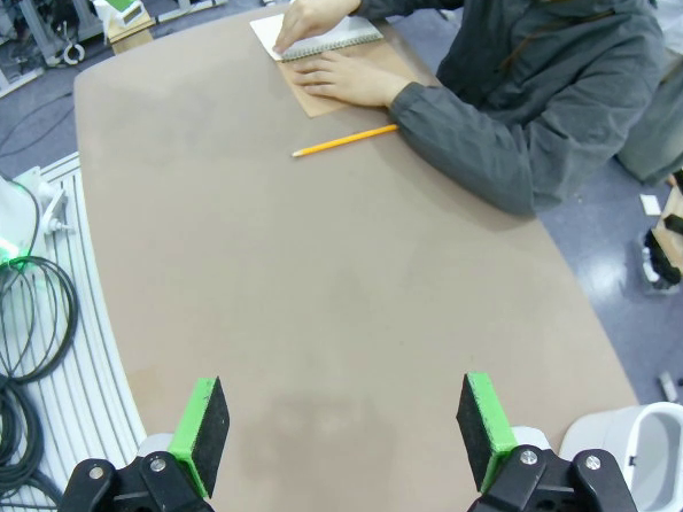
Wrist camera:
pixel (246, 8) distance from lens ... 201.0cm.
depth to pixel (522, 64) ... 55.7cm.
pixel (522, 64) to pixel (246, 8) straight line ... 198.8cm.
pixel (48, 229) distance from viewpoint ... 61.7cm.
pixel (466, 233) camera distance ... 54.6cm.
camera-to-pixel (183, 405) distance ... 43.0cm.
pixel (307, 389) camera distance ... 45.0cm.
